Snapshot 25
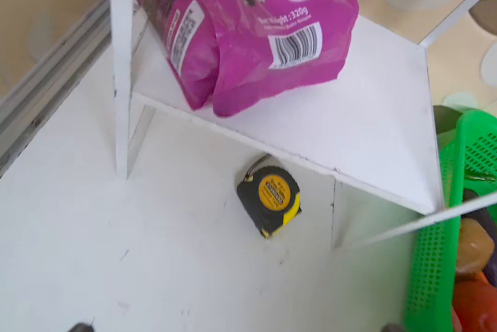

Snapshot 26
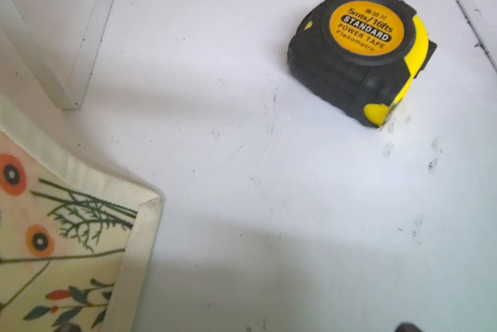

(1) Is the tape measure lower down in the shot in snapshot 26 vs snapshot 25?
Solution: No
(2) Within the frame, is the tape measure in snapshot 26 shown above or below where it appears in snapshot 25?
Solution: Above
